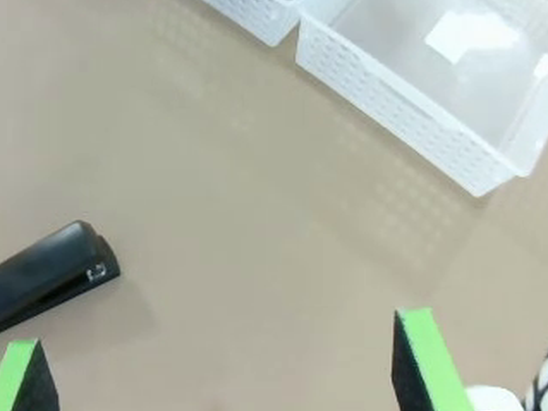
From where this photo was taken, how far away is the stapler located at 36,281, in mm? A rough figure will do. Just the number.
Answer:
374
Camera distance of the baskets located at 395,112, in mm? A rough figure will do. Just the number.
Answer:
485
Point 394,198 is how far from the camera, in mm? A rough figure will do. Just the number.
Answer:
494
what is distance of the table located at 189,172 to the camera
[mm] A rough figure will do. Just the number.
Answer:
472
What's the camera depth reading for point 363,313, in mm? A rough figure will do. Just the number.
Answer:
456
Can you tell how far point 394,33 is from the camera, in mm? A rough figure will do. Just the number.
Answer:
552
